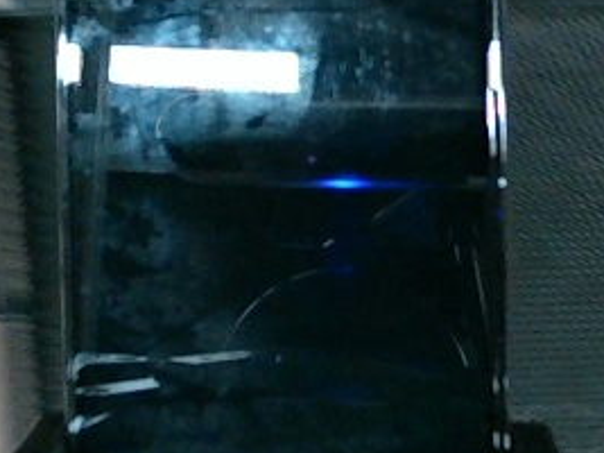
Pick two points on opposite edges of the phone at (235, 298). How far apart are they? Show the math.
True size: about 7.0 cm
Opposite edges: (66, 303), (502, 291)
Size in the image = sqrt((502 - 66)^2 + (303 - 291)^2) = 436 px
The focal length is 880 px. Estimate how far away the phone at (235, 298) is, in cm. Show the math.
Distance = focal length * true size / size in the image = 880 * 7.0 / 436 = 14.1 cm
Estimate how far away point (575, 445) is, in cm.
39.5
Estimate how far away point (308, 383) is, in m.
0.142
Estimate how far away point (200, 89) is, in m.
0.136
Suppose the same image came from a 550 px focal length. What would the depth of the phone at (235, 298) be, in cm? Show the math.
Distance = focal length * true size / size in the image = 550 * 7.0 / 436 = 8.8 cm
